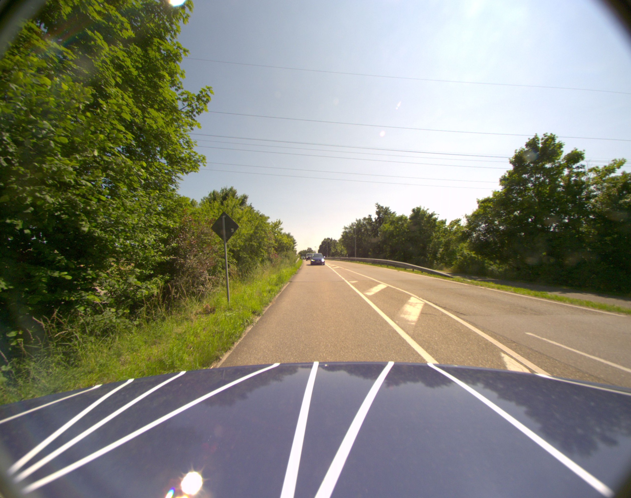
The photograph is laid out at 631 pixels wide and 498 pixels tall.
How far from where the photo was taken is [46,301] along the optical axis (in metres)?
3.21

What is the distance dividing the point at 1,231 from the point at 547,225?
65.3 ft

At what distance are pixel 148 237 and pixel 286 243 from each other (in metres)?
25.7

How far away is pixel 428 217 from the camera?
2646cm

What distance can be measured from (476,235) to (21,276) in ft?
76.1

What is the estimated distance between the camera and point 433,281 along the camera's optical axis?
12308 mm

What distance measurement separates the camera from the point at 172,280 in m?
5.98

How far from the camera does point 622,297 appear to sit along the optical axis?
30.3ft

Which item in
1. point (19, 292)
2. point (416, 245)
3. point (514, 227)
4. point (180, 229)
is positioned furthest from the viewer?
point (416, 245)

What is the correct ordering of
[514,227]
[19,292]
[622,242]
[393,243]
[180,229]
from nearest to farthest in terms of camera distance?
[19,292]
[180,229]
[622,242]
[514,227]
[393,243]

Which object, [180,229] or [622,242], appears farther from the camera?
[622,242]

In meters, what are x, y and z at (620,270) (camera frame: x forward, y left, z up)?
(10.60, -14.53, -0.92)

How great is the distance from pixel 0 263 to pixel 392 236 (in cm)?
3216

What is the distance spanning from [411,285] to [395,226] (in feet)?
70.9

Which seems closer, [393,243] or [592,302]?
[592,302]

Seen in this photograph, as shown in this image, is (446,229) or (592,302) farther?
(446,229)

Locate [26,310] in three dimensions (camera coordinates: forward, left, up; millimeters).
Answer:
(2902, 3804, -774)

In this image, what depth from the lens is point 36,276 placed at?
323cm

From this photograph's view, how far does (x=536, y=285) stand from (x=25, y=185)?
18870 mm

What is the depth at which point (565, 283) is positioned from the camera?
1201 cm

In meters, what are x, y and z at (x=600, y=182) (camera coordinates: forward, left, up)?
(11.80, -15.14, 3.66)

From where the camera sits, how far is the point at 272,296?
793 centimetres

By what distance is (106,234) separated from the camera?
3.82 m
